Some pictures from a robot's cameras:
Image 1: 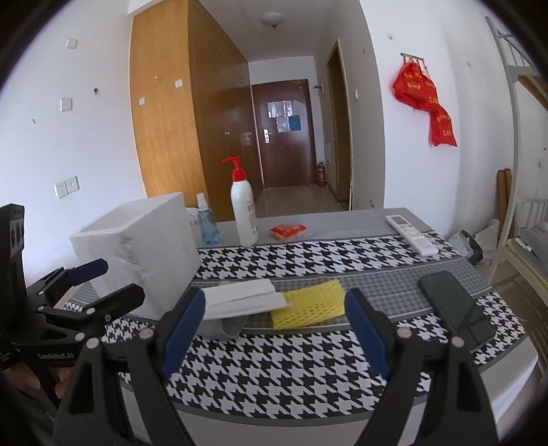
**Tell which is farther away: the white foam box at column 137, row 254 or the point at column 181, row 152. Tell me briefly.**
Probably the point at column 181, row 152.

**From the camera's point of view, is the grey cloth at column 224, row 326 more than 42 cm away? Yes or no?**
No.

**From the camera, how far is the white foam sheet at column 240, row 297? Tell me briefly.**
26.1 cm.

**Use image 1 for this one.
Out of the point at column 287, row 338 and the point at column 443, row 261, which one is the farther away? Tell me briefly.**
The point at column 443, row 261.

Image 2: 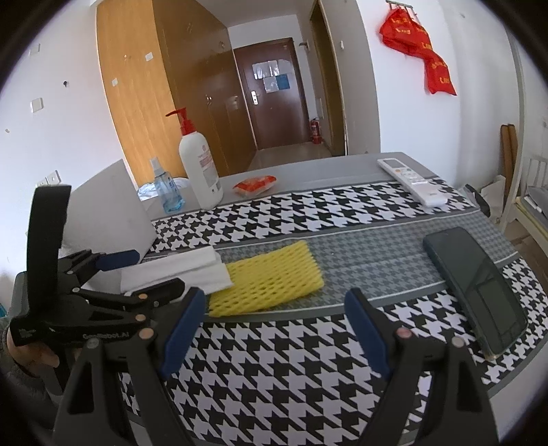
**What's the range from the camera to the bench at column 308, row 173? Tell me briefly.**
40.8 cm.

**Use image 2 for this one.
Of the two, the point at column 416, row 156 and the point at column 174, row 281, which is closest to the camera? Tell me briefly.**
The point at column 174, row 281, I think.

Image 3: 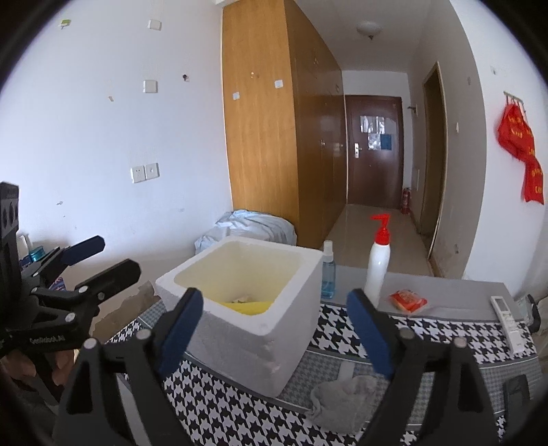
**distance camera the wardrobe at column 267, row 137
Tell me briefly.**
Estimated at 132.2 cm.

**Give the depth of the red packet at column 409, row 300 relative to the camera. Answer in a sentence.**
It's 33.9 cm away.

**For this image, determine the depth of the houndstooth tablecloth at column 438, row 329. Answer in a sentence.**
I'd estimate 27.5 cm.

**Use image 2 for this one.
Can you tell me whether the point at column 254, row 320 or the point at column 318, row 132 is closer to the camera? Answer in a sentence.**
That's the point at column 254, row 320.

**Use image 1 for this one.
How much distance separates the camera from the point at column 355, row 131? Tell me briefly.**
Roughly 160.3 cm from the viewpoint.

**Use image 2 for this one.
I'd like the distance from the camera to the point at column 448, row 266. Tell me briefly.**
15.0 cm or so.

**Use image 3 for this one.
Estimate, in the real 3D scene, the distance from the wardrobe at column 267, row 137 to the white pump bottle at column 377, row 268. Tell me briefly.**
Straight line: 124.4 cm.

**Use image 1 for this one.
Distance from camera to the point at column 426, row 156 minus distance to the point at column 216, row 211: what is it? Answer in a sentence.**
I'd say -52.9 cm.

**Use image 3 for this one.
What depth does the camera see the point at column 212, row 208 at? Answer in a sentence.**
Its depth is about 147.2 cm.

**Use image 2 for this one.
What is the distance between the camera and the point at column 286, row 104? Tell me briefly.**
About 304.1 cm.

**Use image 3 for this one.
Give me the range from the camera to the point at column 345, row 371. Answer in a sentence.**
Its depth is about 24.8 cm.

